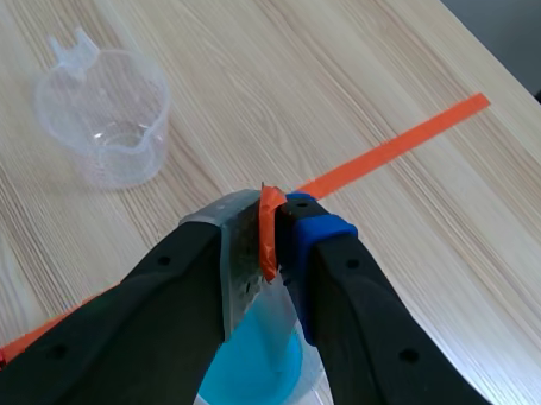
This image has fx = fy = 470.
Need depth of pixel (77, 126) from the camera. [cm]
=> approximately 40.3 centimetres
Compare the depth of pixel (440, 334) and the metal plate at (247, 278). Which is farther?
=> pixel (440, 334)
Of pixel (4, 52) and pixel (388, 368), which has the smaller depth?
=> pixel (388, 368)
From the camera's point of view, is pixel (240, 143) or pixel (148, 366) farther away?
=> pixel (240, 143)
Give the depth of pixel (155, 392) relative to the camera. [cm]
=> approximately 8.1 centimetres
